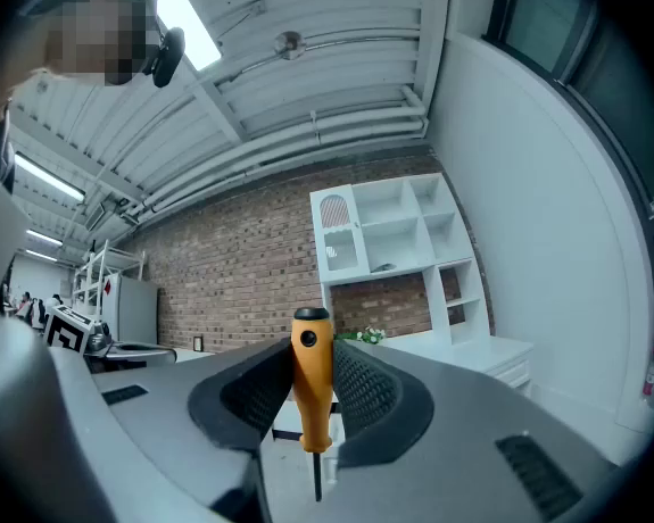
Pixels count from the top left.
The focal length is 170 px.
> In this image, which is closer: the spot at (203, 288) or the spot at (372, 229)? Reply in plain English.
That would be the spot at (372, 229).
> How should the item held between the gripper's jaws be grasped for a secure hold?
Firmly, by its handle.
> How far away from the viewer does the spot at (334, 320) sit? Reply in plain English.
Around 127 cm.
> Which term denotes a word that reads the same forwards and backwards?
Such a word is called a palindrome.
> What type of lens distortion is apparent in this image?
The image shows the strong curved distortion typical of a wide-angle fisheye lens.
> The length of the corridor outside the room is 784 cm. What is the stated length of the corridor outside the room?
The corridor is stated to be 784 cm long.
> Does the orange-handled screwdriver at (313, 380) lie beyond 7.3 cm of the camera?
Yep
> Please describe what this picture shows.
A gripper holds a screwdriver with an orange and black handle in a room with a brick wall, white shelving and exposed ceiling pipes.
